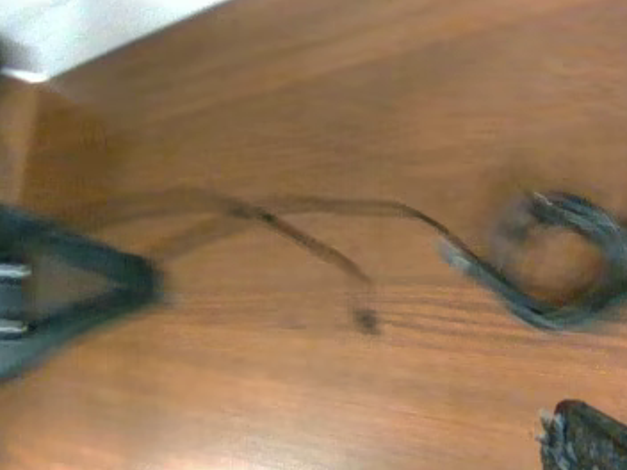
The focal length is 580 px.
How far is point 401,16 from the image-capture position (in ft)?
1.894

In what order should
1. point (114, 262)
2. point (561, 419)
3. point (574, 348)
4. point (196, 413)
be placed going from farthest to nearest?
point (196, 413) → point (574, 348) → point (114, 262) → point (561, 419)

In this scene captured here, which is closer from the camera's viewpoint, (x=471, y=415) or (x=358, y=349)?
(x=471, y=415)

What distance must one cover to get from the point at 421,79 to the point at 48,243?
422 mm

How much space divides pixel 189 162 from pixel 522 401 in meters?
0.479

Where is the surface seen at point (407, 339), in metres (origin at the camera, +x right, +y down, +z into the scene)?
(0.079, 0.089, 0.506)

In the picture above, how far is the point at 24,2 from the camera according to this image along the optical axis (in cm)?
79.1

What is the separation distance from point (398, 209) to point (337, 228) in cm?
6.7

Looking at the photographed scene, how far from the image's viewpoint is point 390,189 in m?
0.544

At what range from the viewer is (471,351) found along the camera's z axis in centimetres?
47.1

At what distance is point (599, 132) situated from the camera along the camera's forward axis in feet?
1.463

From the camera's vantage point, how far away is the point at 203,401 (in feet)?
2.080

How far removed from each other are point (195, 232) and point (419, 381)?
33.5 cm

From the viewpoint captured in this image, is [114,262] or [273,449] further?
[273,449]

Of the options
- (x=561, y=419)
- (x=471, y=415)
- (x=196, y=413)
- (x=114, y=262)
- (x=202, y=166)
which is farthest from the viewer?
(x=202, y=166)

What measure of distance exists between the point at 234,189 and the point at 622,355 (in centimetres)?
42.2

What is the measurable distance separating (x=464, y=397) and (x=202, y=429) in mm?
299

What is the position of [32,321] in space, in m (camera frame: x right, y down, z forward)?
(-0.103, 0.032, 0.206)

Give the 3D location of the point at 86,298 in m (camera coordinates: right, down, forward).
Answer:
(-0.089, 0.025, 0.221)

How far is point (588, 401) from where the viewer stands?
417 millimetres

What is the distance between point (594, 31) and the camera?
463 millimetres

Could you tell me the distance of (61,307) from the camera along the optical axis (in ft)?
0.703

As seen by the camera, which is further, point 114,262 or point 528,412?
point 528,412
